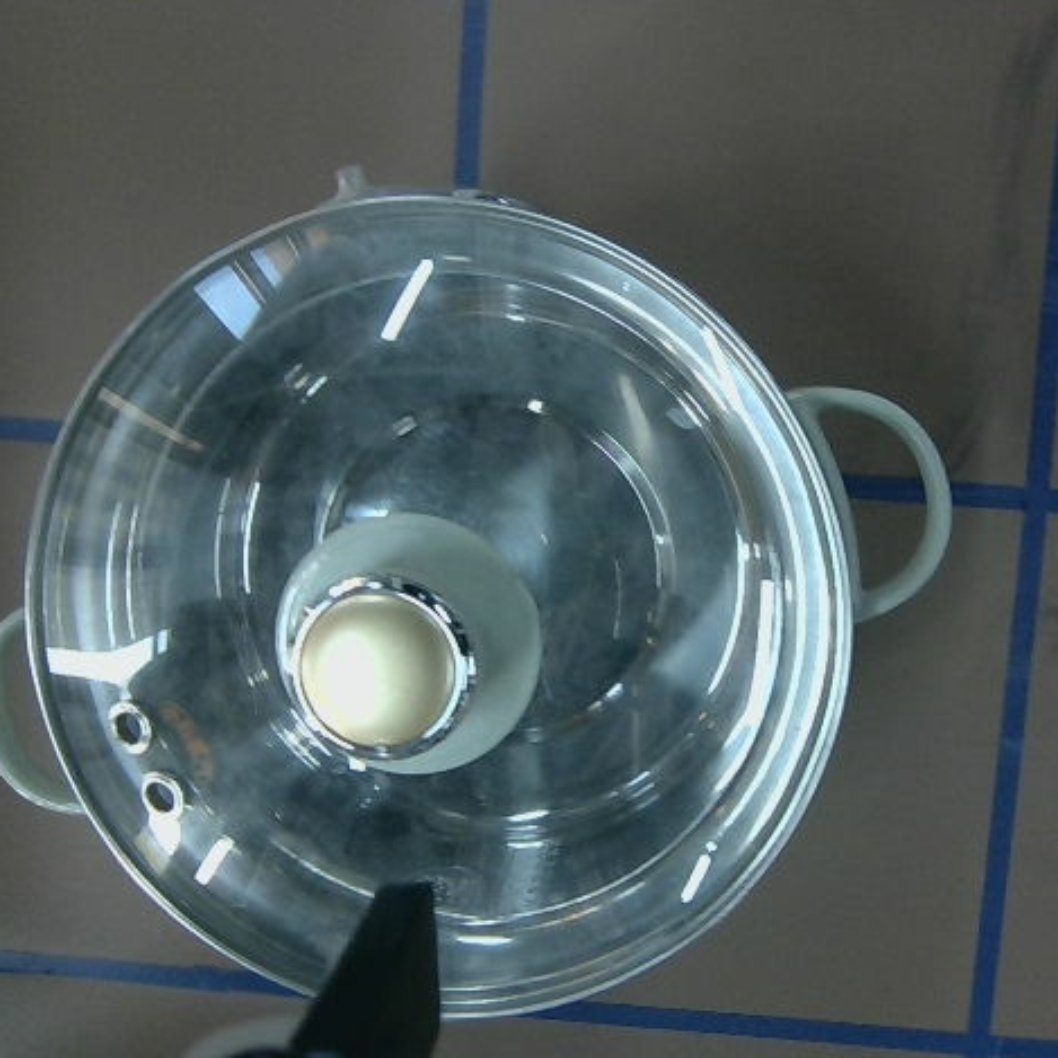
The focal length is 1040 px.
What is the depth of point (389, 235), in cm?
30.6
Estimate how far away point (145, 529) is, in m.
0.328
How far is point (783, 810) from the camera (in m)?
0.304
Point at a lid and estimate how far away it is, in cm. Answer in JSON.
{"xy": [454, 364], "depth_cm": 34.3}
